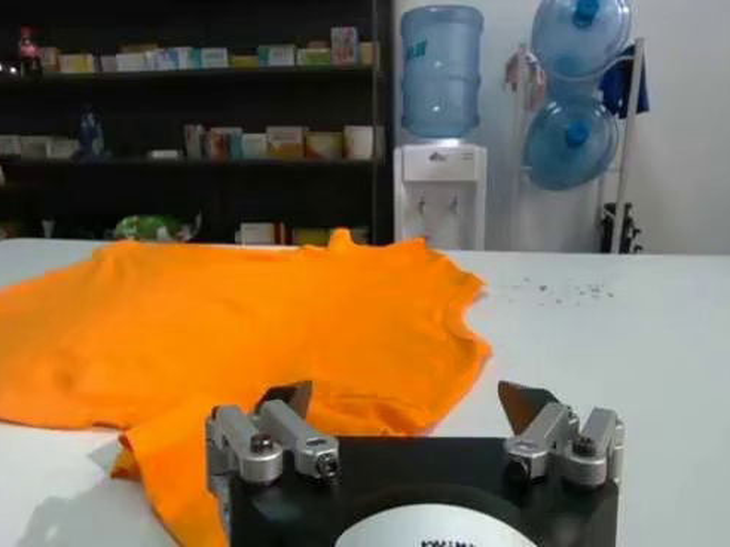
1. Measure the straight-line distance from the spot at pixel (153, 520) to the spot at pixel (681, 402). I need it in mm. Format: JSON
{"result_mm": 333}
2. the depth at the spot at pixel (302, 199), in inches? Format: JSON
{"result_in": 80.7}
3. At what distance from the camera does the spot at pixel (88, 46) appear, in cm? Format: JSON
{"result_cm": 206.7}
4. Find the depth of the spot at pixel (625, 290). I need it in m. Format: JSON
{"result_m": 0.526}
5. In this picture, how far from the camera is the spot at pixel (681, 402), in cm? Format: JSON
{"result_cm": 32.2}
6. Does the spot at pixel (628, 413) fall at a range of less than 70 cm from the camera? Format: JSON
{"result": true}
